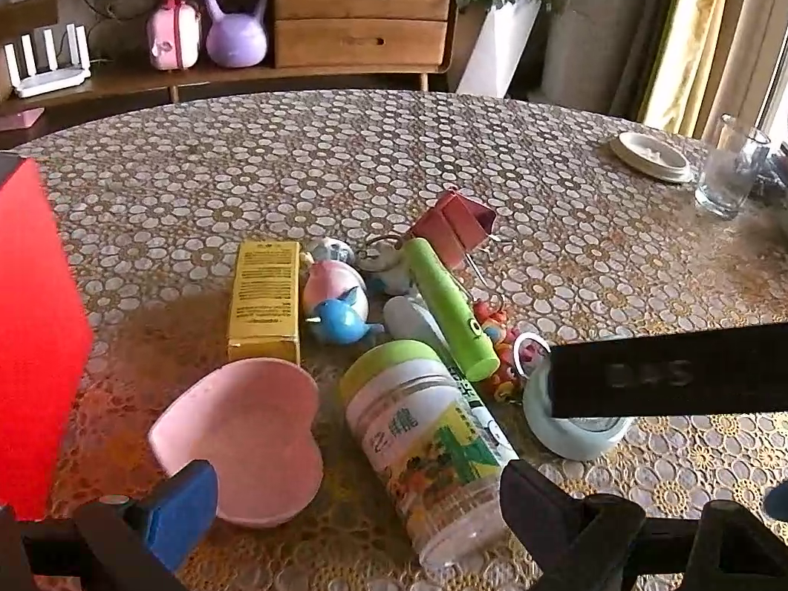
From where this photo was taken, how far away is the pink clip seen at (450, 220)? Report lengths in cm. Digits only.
28.1

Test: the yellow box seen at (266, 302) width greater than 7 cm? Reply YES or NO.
NO

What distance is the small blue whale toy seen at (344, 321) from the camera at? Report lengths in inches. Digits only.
9.7

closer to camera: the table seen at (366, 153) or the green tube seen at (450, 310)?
green tube

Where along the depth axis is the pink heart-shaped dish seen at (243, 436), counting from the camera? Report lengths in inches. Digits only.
8.6

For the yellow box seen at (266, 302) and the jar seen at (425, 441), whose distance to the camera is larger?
yellow box

